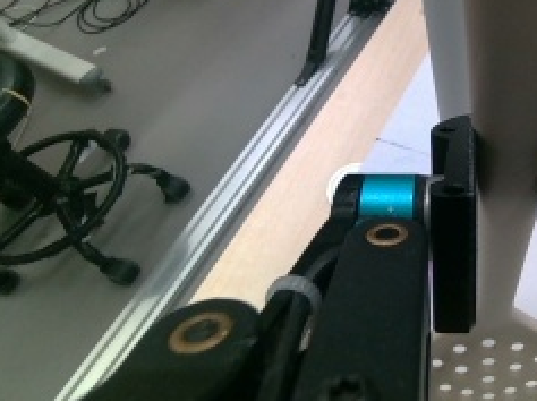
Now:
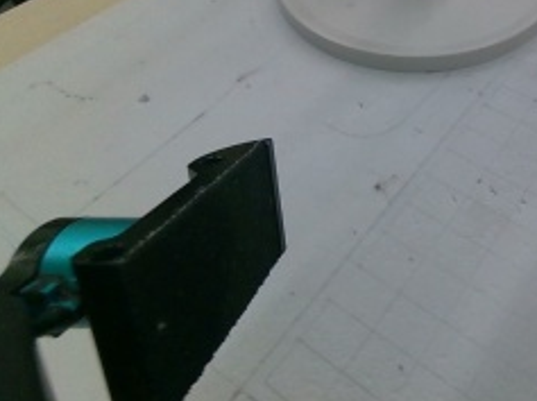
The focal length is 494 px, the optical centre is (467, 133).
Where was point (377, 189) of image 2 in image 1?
out of view
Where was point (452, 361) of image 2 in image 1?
out of view
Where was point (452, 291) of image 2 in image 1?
out of view
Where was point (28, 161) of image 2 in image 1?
out of view
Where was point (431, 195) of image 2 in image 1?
out of view
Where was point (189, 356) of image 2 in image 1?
on the gripper
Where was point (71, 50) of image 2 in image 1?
out of view
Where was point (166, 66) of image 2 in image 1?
out of view
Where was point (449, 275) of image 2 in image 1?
out of view
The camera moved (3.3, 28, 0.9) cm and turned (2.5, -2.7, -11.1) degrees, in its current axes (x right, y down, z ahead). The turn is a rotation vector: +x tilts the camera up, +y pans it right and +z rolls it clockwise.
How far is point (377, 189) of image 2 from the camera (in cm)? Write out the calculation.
Same point in image 1: out of view, so can't triangulate
Depth ≈ 25.3 cm
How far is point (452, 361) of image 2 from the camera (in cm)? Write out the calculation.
Same point in image 1: out of view, so can't triangulate
Depth ≈ 20.3 cm
